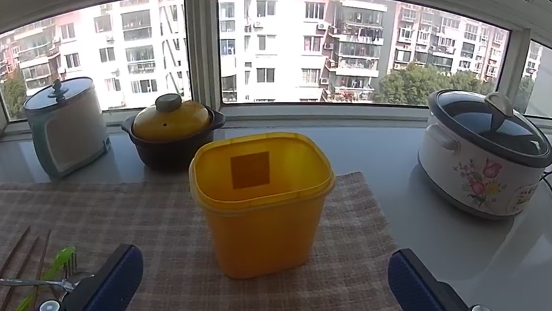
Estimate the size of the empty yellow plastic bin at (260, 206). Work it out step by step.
Actual size ~ 17.0 cm
Opposite edges: (251, 135), (284, 269)
Size in pixels = sqrt((284 - 251)**2 + (269 - 135)**2) = 138 px
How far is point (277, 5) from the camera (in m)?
0.584
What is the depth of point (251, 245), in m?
0.303
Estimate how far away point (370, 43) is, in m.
0.643
